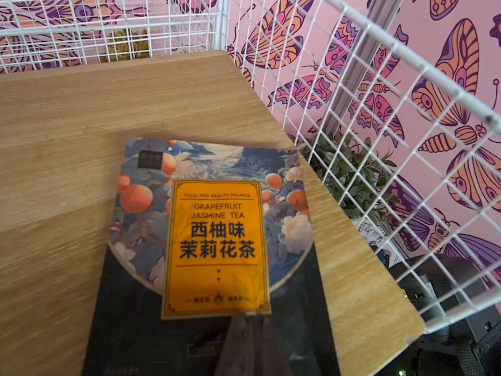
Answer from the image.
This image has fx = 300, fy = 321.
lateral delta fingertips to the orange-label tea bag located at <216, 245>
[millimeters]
left by 14 millimeters
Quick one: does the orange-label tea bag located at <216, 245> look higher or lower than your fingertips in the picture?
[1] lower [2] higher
2
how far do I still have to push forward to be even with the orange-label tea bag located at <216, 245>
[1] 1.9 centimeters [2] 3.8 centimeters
1
